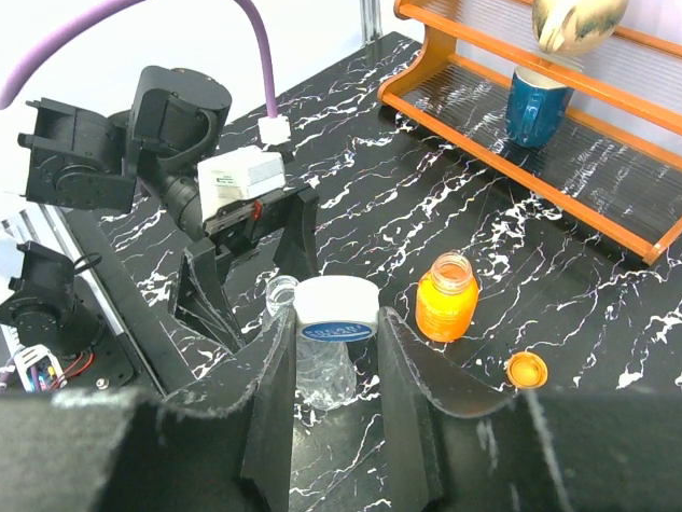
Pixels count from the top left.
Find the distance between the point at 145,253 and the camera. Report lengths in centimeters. 62.3
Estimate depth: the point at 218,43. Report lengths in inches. 29.3
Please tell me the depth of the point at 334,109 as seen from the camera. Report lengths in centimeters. 77.1
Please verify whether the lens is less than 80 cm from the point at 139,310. Yes
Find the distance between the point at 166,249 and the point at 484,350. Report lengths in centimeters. 46.1
